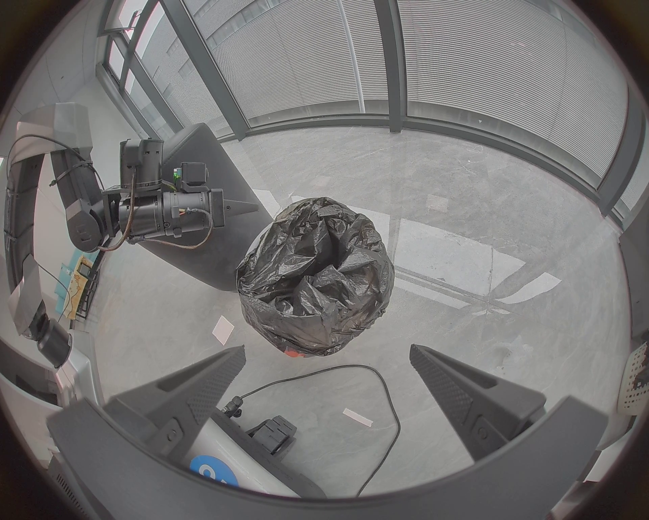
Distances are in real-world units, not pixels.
The spot at pixel (292, 403) and the spot at pixel (357, 191): distance? Answer: roughly 71.9 cm
Which is further off, the spot at pixel (344, 186) or the spot at pixel (407, 116)? Answer: The spot at pixel (407, 116) is the farther one.
The spot at pixel (407, 116) to the spot at pixel (385, 108), how far? Answer: Just about 14.4 cm.
Where along the depth axis is the spot at pixel (385, 108), counting from the camera? Answer: Roughly 82.3 cm.
Say the depth of the spot at pixel (357, 191). Answer: Its depth is about 64.9 cm.
camera to the spot at pixel (385, 200) longer than camera to the spot at pixel (292, 403)? (Y/N) Answer: Y
What is the depth value of the spot at pixel (347, 183)? Answer: 68.5 cm or so.
What distance is there between the spot at pixel (385, 200) and the spot at pixel (344, 186)? Answer: Around 18.8 cm, point to point.
